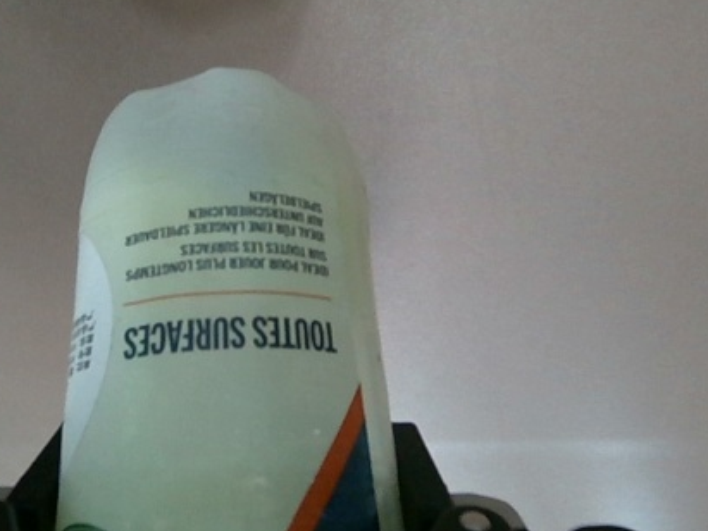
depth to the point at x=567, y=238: 12.5 inches
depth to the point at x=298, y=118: 6.1 inches
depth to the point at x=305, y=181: 5.7 inches
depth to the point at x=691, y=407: 18.0 inches
